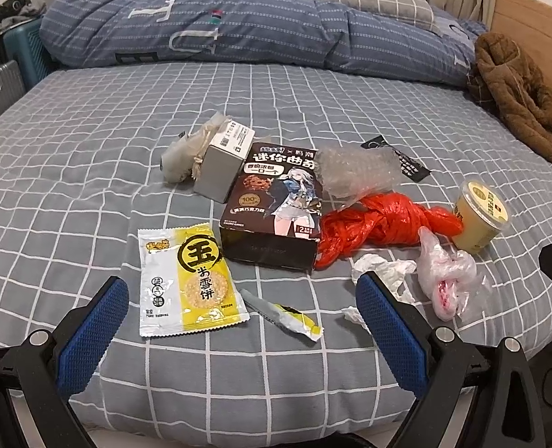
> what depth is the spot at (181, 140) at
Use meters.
0.29 m.
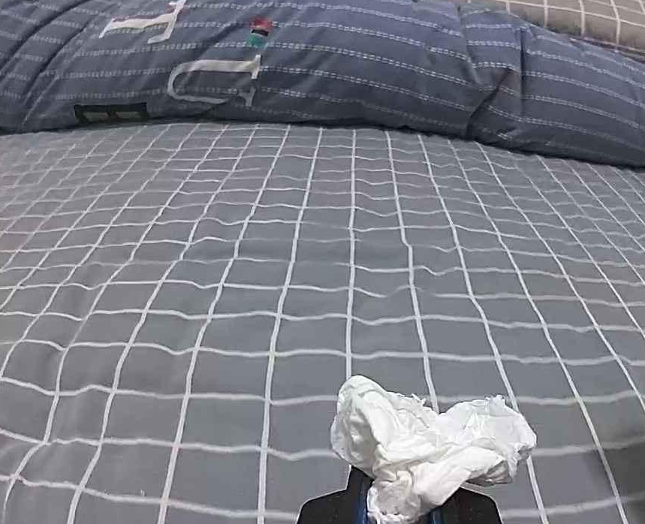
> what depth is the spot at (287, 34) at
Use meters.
0.63 m.
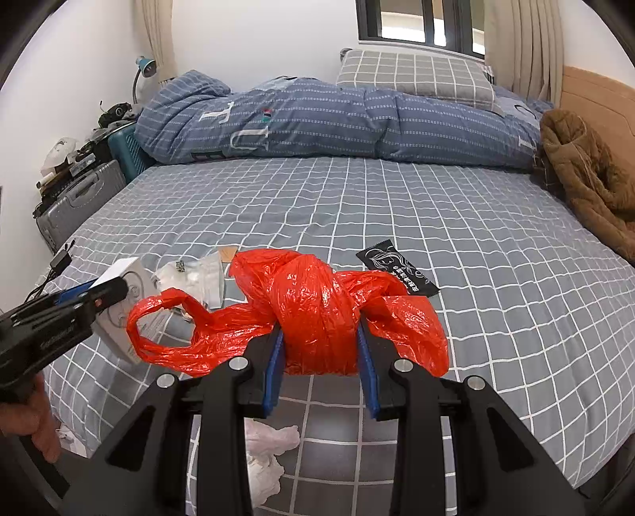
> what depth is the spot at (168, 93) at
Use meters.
0.70 m.
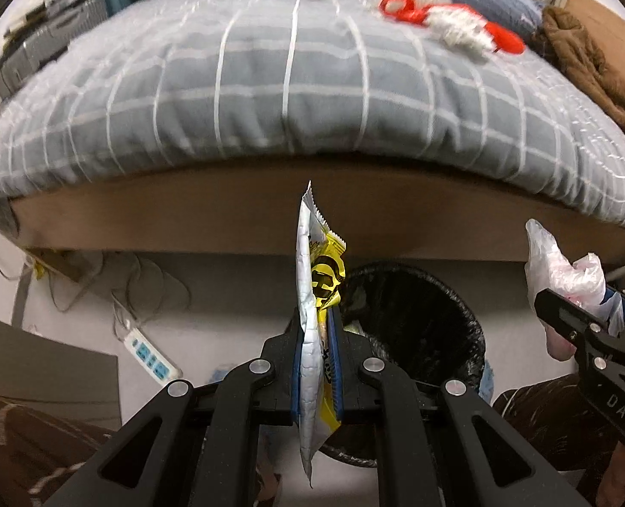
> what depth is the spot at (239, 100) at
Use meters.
0.14 m.
